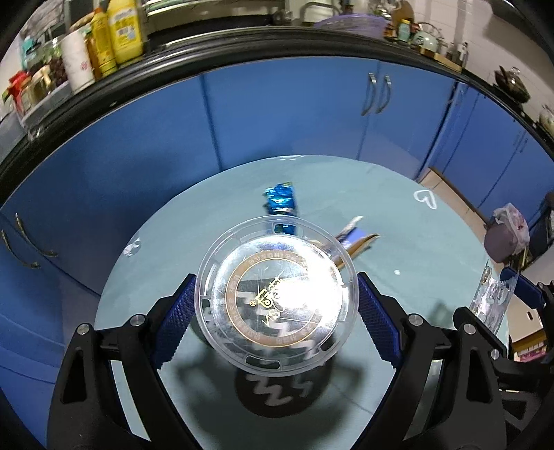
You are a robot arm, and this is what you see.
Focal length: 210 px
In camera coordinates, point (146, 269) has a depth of 0.220 m.
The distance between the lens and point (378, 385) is 0.139 m.
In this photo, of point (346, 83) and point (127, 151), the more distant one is point (346, 83).
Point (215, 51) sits 0.181 m from the camera.
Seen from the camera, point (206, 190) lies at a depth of 0.298 m.
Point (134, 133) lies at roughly 0.189 m from the camera.
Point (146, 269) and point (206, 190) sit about 0.141 m from each other.
